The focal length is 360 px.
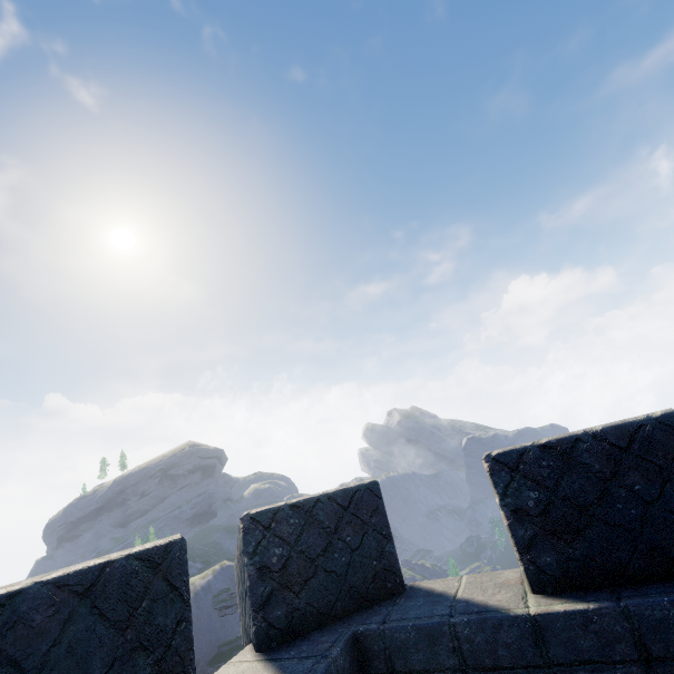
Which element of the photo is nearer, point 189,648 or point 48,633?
point 48,633

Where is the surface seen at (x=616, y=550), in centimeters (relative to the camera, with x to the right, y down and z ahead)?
(189, 146, 238)

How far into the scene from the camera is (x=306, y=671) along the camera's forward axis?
2.23 metres

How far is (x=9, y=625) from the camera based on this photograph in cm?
124

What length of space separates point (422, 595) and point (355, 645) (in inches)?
28.1

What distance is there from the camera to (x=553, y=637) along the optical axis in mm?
2190

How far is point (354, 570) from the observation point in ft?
10.2

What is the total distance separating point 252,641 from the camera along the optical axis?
2823 mm

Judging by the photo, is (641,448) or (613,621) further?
(641,448)

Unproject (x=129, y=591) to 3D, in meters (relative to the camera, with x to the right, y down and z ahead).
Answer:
(-0.96, 1.18, 1.63)

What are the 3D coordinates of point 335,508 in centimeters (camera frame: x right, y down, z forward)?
(-1, 161, 328)

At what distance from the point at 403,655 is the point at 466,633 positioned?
0.49 m

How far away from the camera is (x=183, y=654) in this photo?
68.4 inches

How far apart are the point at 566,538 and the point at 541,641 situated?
66cm

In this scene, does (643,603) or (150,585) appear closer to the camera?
(150,585)

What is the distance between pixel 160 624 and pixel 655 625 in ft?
8.94

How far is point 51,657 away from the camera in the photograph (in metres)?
1.31

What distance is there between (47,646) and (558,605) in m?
2.76

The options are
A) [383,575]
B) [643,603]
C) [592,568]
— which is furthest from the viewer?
[383,575]

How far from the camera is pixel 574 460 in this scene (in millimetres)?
2603

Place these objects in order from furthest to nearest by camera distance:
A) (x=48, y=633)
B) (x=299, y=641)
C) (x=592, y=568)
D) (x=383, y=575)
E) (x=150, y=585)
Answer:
(x=383, y=575)
(x=299, y=641)
(x=592, y=568)
(x=150, y=585)
(x=48, y=633)

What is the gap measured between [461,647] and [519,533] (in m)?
0.86

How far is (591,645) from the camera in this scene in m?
2.11
